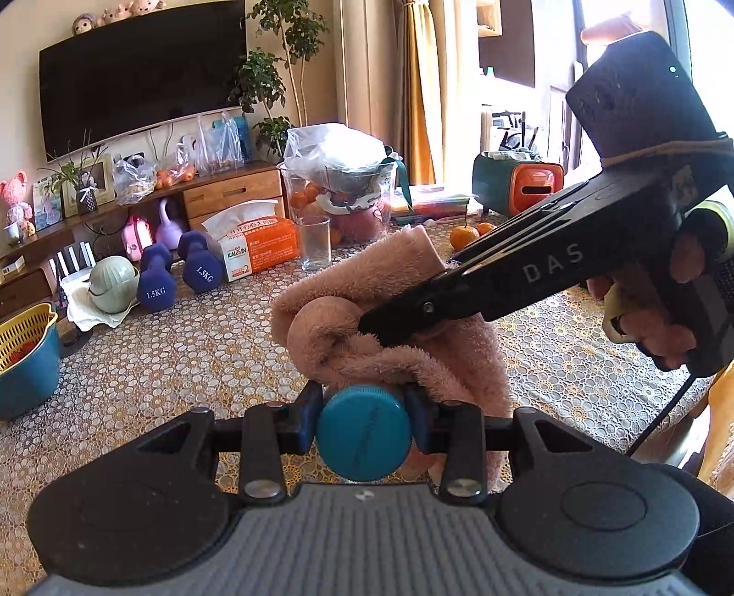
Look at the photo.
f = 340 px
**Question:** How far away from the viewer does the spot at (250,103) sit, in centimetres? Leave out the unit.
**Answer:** 149.9

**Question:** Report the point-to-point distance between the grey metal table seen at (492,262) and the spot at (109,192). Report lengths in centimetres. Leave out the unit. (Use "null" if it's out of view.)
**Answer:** null

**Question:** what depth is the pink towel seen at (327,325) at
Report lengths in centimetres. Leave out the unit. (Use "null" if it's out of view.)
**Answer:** 14.8

